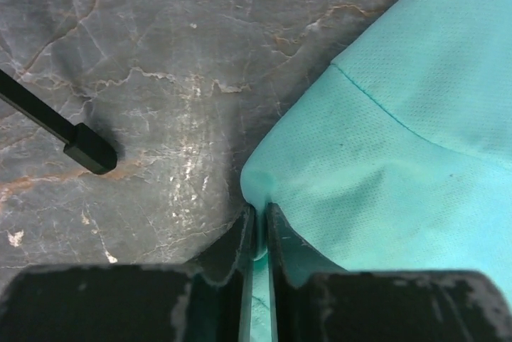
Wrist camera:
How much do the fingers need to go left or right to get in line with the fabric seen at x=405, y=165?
0.067 meters to the right

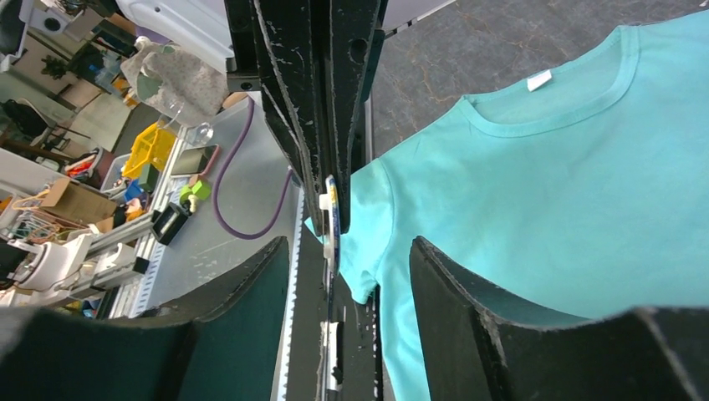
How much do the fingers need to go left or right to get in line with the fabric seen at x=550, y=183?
0.195 meters to the right

